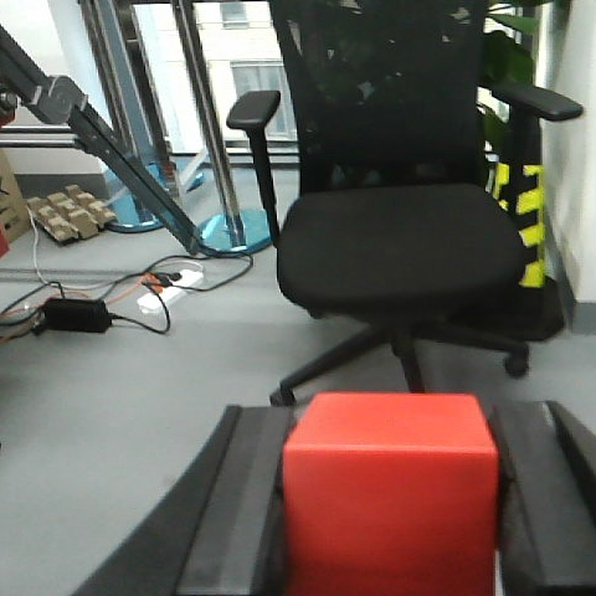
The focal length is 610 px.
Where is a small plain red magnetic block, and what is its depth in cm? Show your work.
Position in the image: (391, 472)
Edges: (284, 494), (496, 494)
Size in the image = 496 - 284 = 212 px
Physical size ≈ 3.1 cm
Distance from the camera = focal length · physical size / size in the image = 610 · 3.1 / 212 = 8.9 cm
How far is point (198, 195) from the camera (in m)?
2.59
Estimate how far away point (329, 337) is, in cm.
171.2
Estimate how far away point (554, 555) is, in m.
0.07
